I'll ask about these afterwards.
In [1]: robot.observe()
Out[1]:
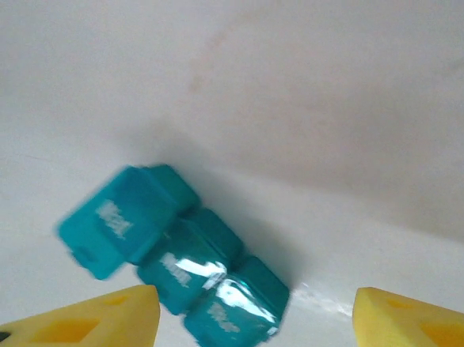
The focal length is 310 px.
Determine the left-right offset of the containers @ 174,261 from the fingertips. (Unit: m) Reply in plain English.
About 0.033 m left.
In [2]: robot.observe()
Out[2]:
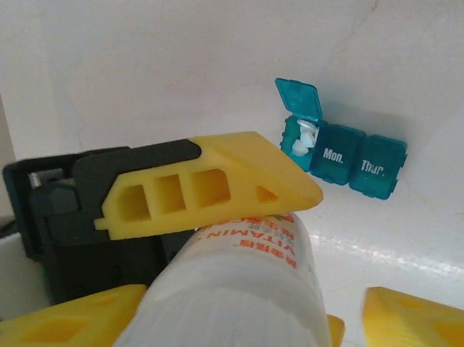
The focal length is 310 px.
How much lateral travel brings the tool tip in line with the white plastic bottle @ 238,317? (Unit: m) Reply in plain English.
Roughly 0.003 m left for the white plastic bottle @ 238,317.
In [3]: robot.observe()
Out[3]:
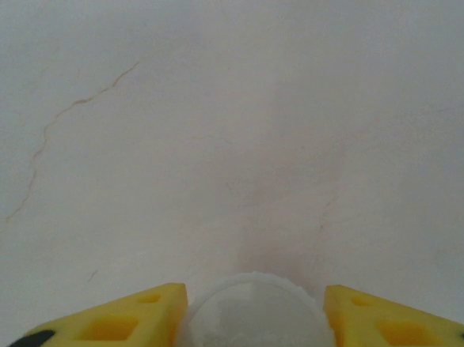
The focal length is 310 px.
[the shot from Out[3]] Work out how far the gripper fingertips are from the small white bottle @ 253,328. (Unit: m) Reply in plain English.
My estimate: 0.014 m.
